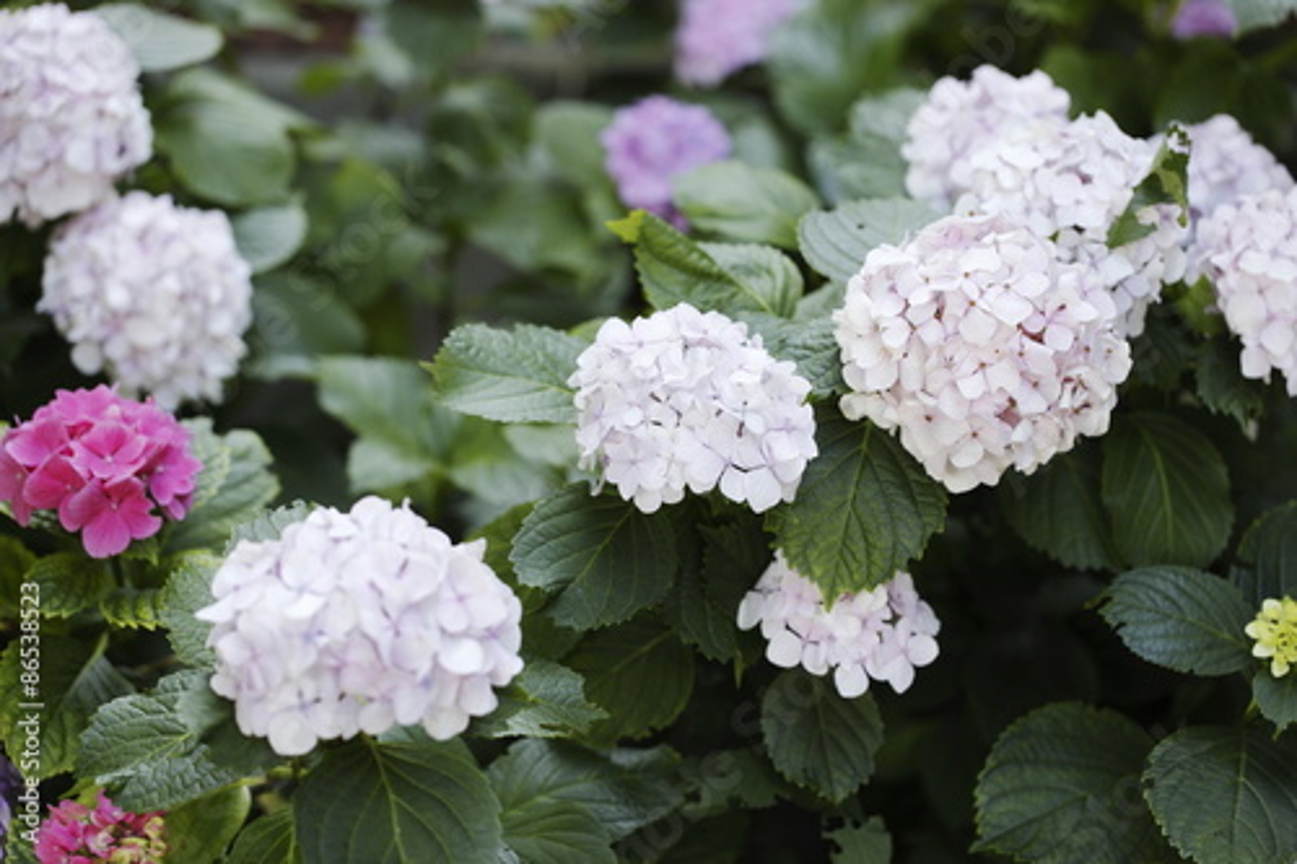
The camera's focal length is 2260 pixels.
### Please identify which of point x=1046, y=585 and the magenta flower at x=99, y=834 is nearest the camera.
Pretty sure it's the magenta flower at x=99, y=834.

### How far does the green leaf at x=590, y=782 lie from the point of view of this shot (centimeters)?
That's 118.3 cm.

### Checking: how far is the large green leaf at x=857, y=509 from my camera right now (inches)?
About 43.5 in from the camera.

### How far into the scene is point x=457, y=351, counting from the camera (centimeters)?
About 115.0 cm.

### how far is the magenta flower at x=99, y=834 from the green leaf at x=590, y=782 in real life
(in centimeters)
It's about 25.2 cm.

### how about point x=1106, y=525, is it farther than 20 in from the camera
Yes

